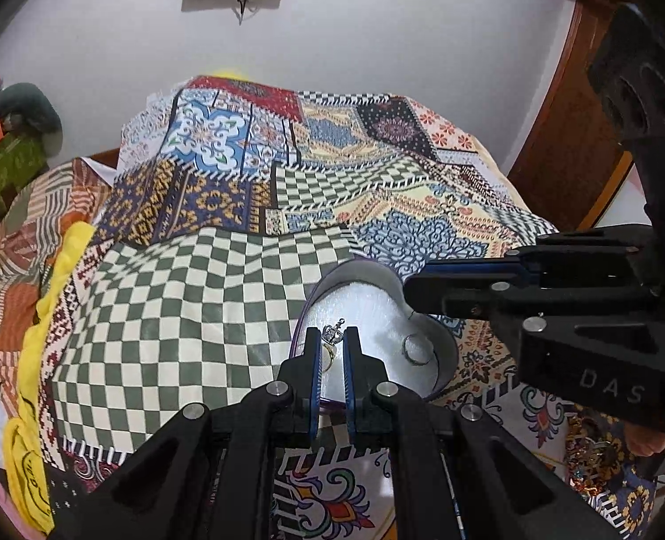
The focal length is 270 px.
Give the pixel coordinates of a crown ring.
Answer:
(334, 333)

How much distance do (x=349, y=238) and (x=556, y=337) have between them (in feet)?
0.644

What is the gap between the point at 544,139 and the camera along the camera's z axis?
4.453 feet

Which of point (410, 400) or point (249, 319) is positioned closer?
point (410, 400)

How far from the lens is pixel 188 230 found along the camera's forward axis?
22.8 cm

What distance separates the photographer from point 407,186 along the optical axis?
0.309 metres

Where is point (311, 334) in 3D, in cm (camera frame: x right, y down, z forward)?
(-0.9, 2.7, 11.3)

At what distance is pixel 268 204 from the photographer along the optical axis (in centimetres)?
30.0

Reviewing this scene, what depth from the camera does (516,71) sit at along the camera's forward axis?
1129 millimetres

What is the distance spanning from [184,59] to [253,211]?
111.0 cm

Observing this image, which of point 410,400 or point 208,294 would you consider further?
point 208,294

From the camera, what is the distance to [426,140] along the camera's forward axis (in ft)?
1.749

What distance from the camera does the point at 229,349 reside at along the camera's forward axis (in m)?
0.156

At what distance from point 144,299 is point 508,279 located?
0.209 metres

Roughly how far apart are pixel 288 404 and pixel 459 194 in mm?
298

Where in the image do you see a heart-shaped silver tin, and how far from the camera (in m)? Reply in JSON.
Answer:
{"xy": [374, 301], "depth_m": 0.175}

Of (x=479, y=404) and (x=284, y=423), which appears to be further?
(x=479, y=404)

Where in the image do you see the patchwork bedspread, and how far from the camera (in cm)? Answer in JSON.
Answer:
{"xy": [227, 265], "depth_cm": 20.4}

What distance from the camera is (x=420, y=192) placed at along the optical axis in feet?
0.976

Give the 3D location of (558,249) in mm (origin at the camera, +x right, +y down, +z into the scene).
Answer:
(104, -9, 93)

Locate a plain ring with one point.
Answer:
(415,350)
